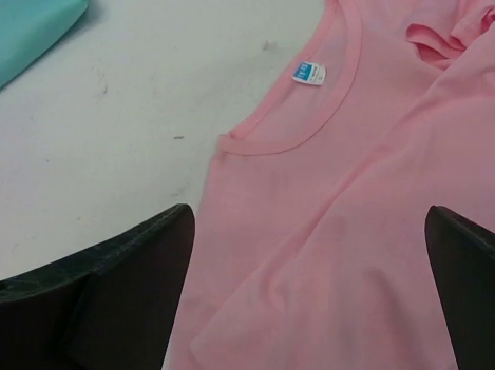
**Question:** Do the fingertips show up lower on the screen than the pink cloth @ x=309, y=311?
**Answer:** No

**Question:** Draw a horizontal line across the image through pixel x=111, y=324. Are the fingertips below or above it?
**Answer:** Above

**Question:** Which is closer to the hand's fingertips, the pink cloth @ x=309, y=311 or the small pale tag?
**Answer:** The pink cloth

